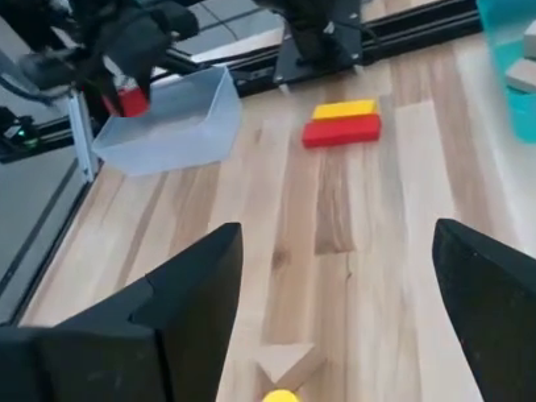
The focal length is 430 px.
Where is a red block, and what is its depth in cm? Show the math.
Pixel: (332, 132)
Edges: (303, 135), (379, 127)
Size in pixels = √((379 − 303)² + (135 − 127)²) = 76 px
True size ≈ 9.0 cm
Depth = focal length × true size ÷ size in pixels = 430 × 9.0 ÷ 76 = 50.9 cm
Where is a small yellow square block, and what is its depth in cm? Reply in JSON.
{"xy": [358, 107], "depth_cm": 50.6}
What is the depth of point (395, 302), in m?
0.346
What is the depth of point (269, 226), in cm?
45.3
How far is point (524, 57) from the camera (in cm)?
47.7
